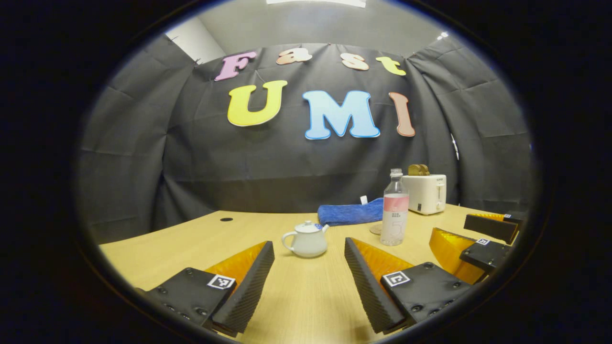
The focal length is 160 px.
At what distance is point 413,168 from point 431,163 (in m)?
0.306

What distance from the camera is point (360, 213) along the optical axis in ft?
1.803

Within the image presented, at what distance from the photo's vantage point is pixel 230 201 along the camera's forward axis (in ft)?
2.379

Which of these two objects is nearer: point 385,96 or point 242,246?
point 242,246

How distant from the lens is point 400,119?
697mm

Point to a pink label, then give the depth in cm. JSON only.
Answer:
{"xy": [395, 207], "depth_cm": 30.2}

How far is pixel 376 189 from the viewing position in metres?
0.702

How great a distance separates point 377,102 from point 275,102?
22.34 inches

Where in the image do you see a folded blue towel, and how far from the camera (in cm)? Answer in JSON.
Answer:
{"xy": [351, 213], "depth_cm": 56.0}

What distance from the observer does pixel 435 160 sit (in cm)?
68.8

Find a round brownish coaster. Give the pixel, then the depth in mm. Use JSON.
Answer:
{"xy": [376, 229], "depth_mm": 426}

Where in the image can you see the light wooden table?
[181,243]

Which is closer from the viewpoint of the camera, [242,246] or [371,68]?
[242,246]

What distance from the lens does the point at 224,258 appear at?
0.279 metres

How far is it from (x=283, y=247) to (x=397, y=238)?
29.5 cm

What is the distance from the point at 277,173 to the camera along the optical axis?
71.3 centimetres

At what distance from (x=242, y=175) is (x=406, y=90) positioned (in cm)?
118.7

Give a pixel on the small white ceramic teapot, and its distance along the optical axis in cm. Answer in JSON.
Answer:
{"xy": [306, 239], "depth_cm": 30.7}

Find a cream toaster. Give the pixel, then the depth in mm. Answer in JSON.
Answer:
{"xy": [425, 193], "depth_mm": 464}

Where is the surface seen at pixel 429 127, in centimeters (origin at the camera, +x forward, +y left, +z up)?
(69.6, -78.8, 35.0)

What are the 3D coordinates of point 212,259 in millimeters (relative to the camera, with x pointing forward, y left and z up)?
(264, 224, -227)

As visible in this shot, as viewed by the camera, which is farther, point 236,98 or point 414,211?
point 236,98

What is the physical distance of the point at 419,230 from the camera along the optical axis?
350mm
